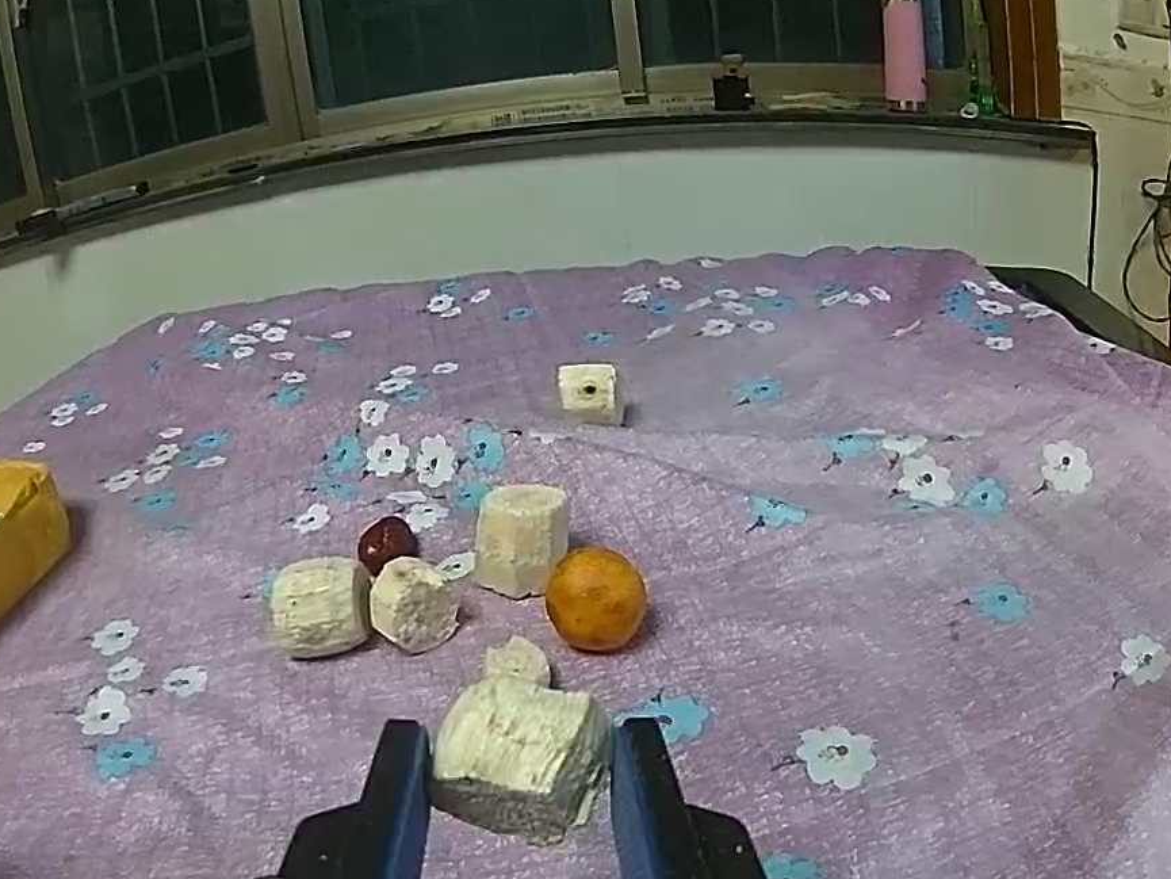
Q: Should a rope on the purple flowered cloth near column 1024, row 630 be pulled leftwards to centre it in the frame?
A: yes
Q: If the two vertical halves of the frame changed places, would the part of the purple flowered cloth near column 1024, row 630 be found to the left of the centre line?
A: yes
